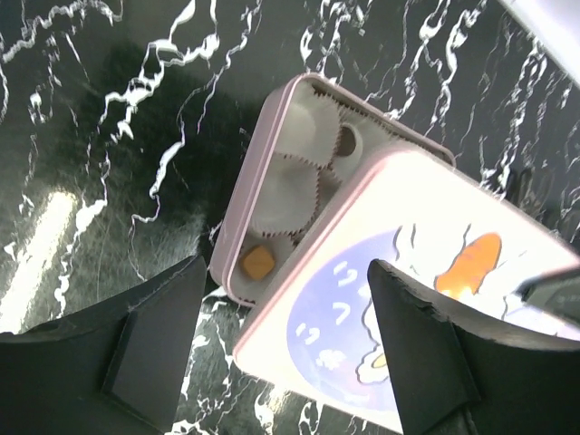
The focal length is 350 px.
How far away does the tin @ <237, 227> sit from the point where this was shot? 25.2 cm.
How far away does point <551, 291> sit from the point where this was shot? 20.0 cm.
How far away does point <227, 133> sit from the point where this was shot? 29.7 cm.
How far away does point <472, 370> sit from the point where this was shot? 6.6 cm.
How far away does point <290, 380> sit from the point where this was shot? 22.6 cm.
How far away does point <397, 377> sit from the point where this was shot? 11.0 cm.
